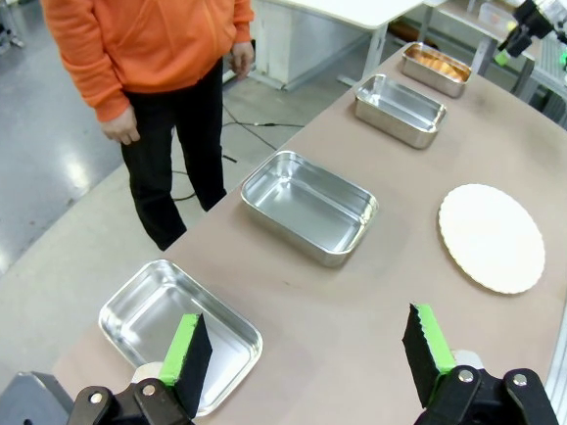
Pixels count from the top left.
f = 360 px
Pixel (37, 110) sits 84 inches from the camera.
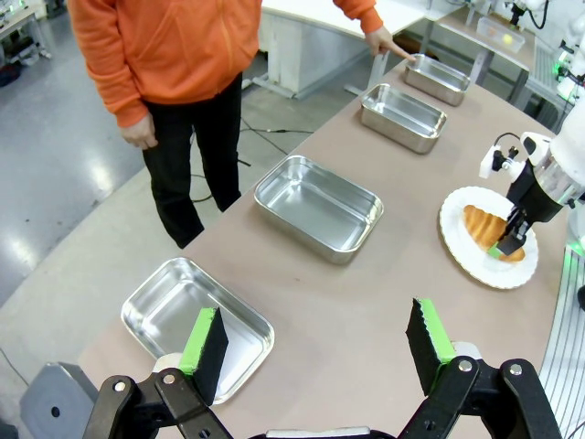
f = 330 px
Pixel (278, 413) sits 15 inches from the camera.
